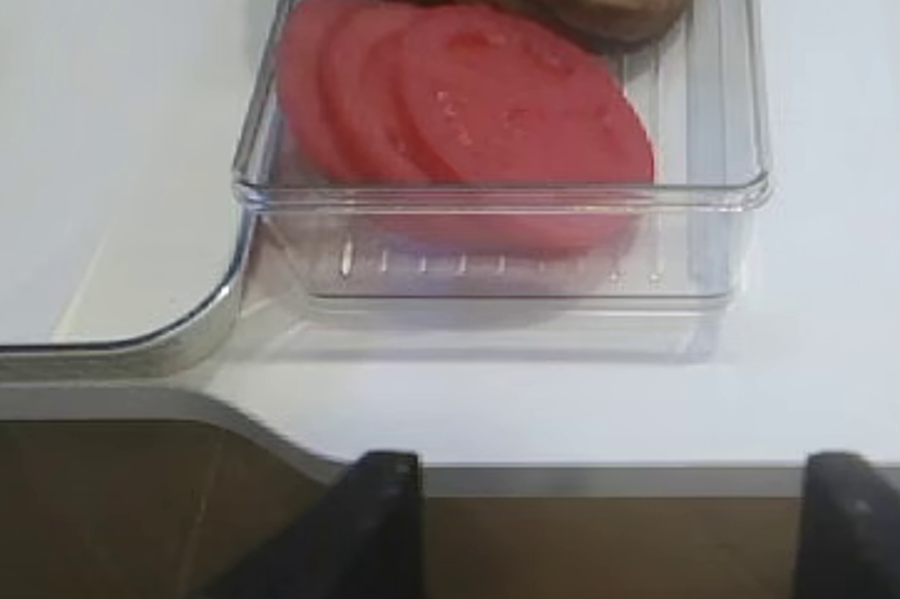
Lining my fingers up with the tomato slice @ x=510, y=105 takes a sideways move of 2.7 cm left.
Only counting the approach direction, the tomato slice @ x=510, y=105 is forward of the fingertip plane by 22.8 cm.
